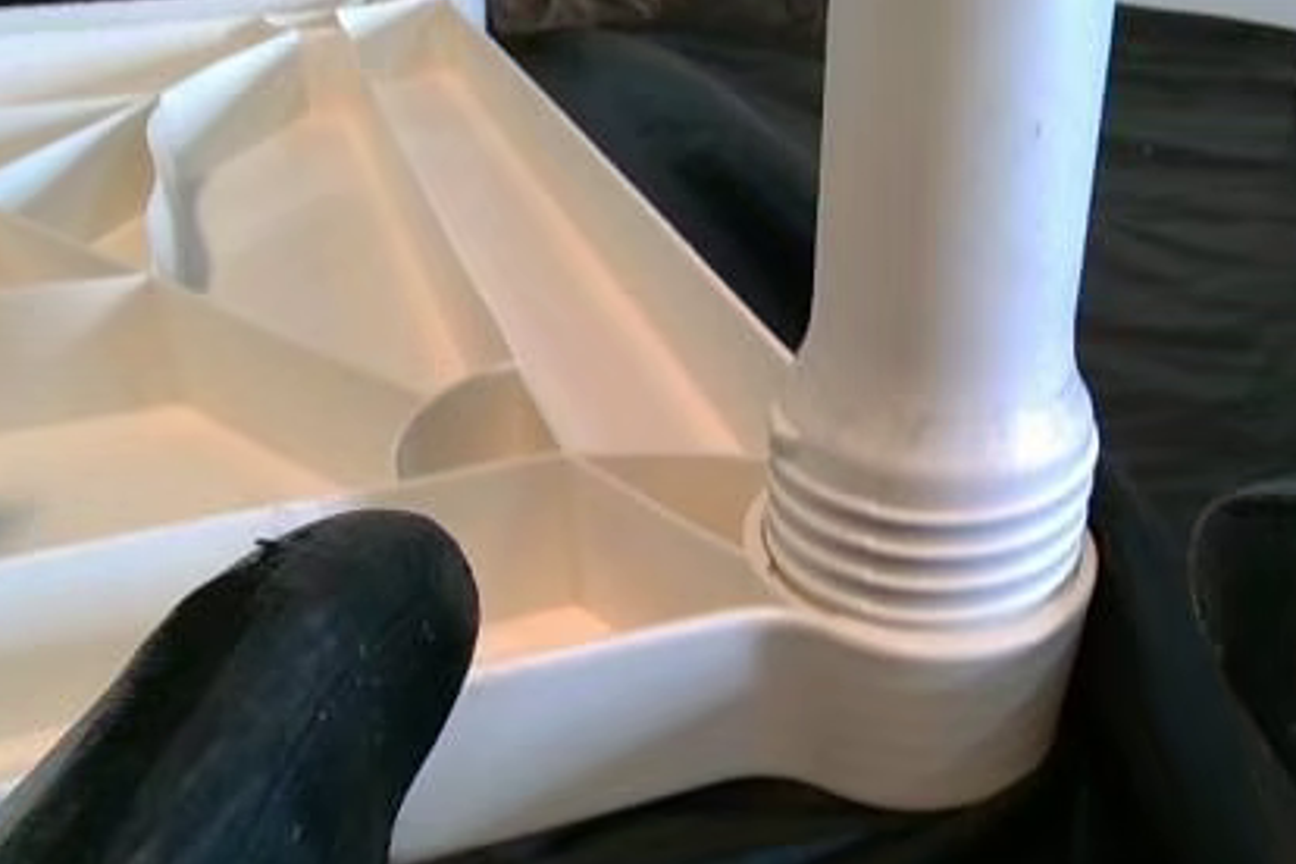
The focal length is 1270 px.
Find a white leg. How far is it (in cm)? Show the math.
Pixel: (934, 436)
Edges: (825, 140), (1089, 167)
Size in the image = √((1089 - 825)² + (167 - 140)²) = 265 px
Physical size ≈ 3.4 cm
Depth = focal length · physical size / size in the image = 1270 · 3.4 / 265 = 16.3 cm
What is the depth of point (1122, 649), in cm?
18.6
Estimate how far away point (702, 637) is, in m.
0.177
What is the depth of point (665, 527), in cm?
21.0
